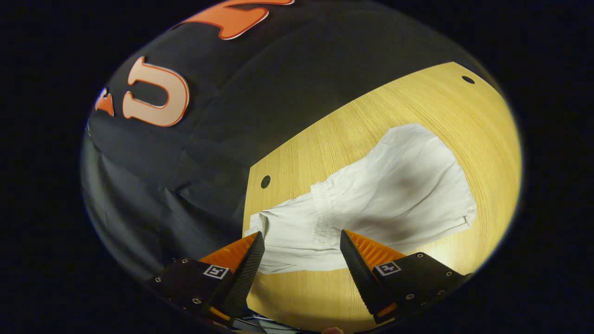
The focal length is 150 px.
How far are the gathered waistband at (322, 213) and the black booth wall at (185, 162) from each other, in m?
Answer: The actual distance between the gathered waistband at (322, 213) and the black booth wall at (185, 162) is close to 0.587 meters.
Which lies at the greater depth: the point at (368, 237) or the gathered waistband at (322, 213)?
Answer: Comparing the point at (368, 237) with the gathered waistband at (322, 213), the object at greater depth is the gathered waistband at (322, 213).
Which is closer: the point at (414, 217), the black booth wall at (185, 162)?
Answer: Measured from the camera, the closer of the point at (414, 217) and the black booth wall at (185, 162) is the point at (414, 217).
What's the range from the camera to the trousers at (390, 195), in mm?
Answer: The distance from the camera to the trousers at (390, 195) is 199 millimeters.
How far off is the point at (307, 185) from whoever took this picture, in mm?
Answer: The distance from the camera to the point at (307, 185) is 357 millimeters.
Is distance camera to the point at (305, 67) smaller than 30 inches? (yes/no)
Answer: yes
